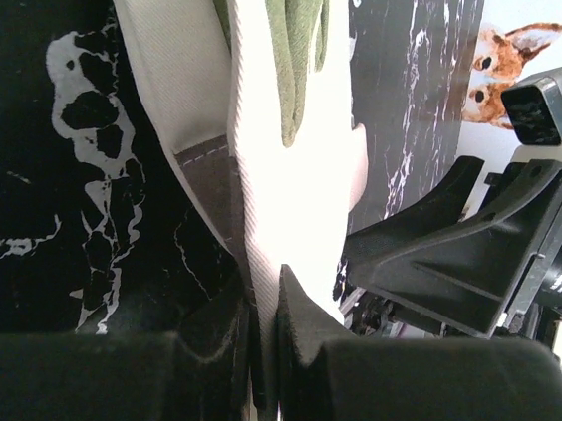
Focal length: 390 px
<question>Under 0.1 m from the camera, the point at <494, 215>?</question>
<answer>No.</answer>
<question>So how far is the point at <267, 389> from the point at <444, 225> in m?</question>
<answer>0.192</answer>
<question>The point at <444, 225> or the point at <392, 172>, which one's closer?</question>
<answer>point at <444, 225></answer>
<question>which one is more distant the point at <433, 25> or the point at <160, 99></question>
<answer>point at <433, 25></answer>
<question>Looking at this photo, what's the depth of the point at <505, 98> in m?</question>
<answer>0.261</answer>
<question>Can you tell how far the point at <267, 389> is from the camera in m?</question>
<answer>0.114</answer>
